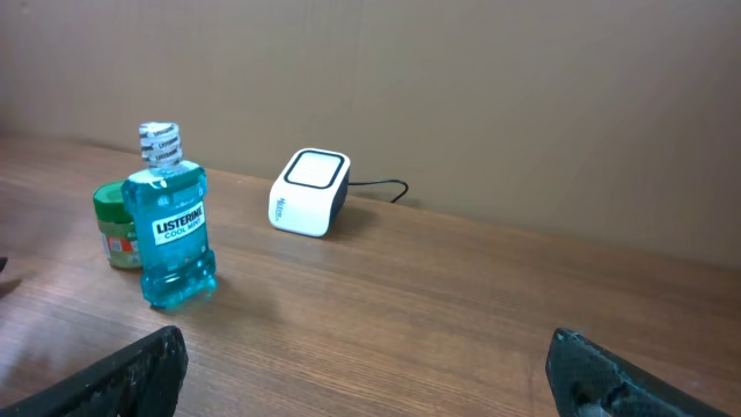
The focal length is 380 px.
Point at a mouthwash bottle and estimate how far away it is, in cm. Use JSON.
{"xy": [166, 190], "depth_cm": 32.5}
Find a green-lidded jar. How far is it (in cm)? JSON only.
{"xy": [114, 219], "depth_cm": 38.5}
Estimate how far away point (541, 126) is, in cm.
56.4
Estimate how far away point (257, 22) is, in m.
0.613
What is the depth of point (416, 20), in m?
0.553
